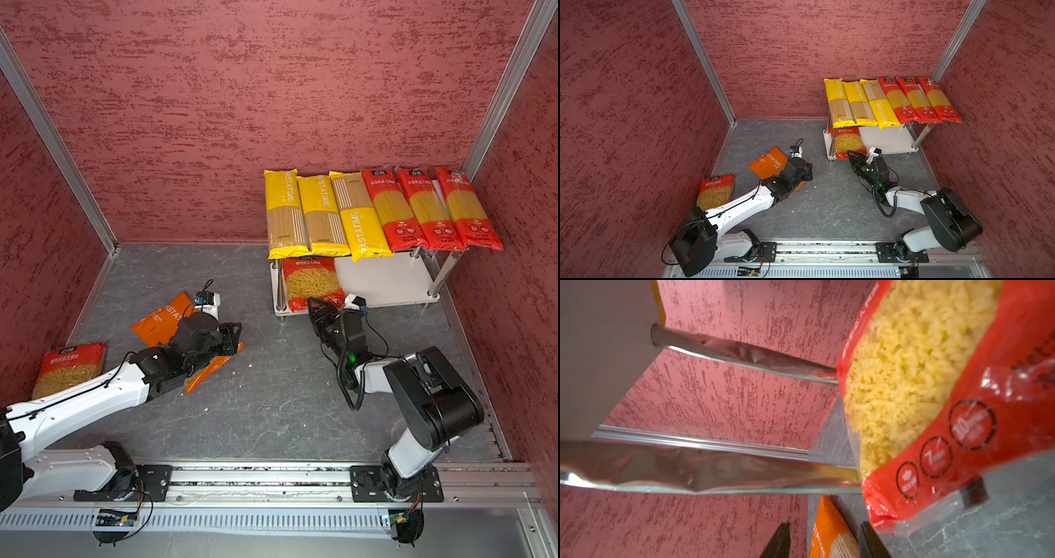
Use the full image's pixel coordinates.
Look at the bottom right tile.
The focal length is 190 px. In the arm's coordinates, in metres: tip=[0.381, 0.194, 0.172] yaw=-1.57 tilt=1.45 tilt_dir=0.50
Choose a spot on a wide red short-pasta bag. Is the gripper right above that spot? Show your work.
Wide red short-pasta bag: at (934, 377)
Spot straight below the gripper: (1046, 538)
Error right in the picture: about 0.045 m (measured in the arm's xy plane; from this camera angle, the point appears left of the landing spot)
Error up in the picture: about 0.073 m
Picture right, in the arm's axes = (cos(yaw), sin(yaw)) = (cos(-1.57), sin(-1.57)) = (0.001, -1.000)
Picture up, in the arm's axes = (-sin(yaw), cos(yaw)) = (1.000, 0.001)
Move = error right * picture right + error up * picture up = 0.045 * (0.001, -1.000) + 0.073 * (1.000, 0.001) = (0.073, -0.045) m
Goal = tip + move = (0.381, 0.194) + (0.073, -0.045) = (0.454, 0.149) m
Length of the move = sqrt(0.073^2 + (-0.045)^2) = 0.086 m
Lined up (within 0.02 m)? 0.086 >= 0.02, so no
